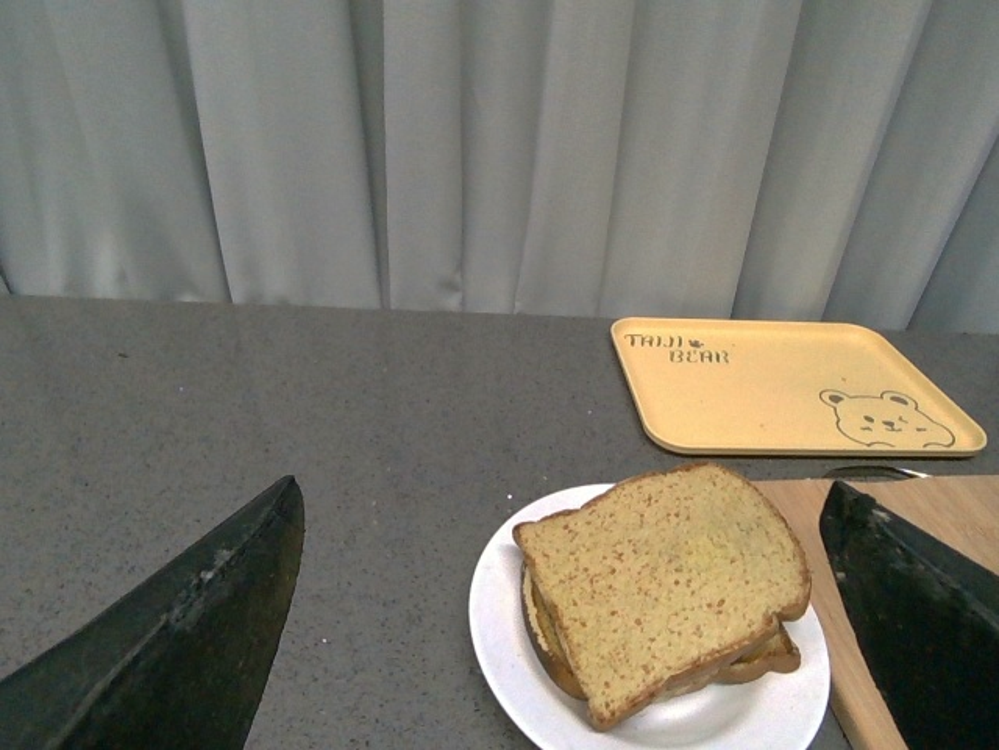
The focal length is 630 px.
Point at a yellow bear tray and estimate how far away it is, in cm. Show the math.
Pixel: (720, 386)
Edges: (629, 385), (941, 393)
Size in pixels = sqrt((941 - 629)^2 + (393 - 385)^2) = 312 px
Real size: about 31.7 cm
Depth = focal length * real size / size in pixels = 630 * 31.7 / 312 = 64.0 cm
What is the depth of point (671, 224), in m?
0.668
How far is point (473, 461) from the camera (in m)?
0.507
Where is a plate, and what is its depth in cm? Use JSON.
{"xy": [775, 711], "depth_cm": 31.7}
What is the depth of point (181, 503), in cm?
45.1
